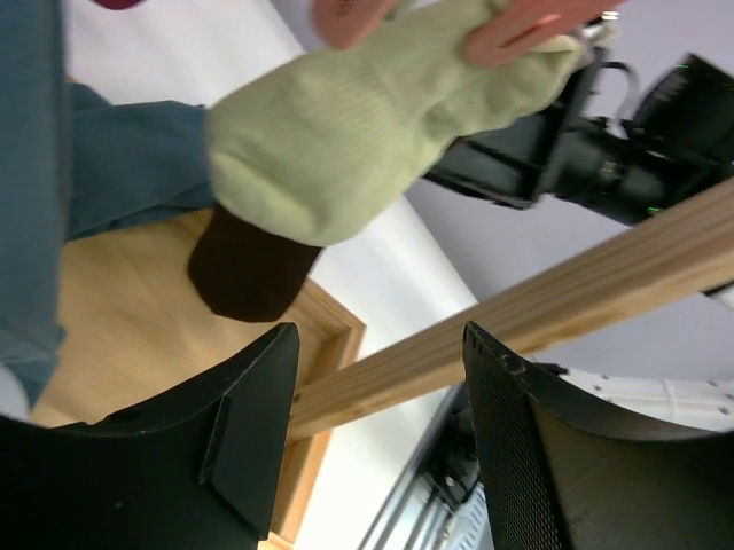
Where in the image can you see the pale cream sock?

<380, 115>

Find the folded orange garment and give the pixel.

I can't find the folded orange garment in this picture.

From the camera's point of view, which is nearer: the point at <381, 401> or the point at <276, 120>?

The point at <276, 120>

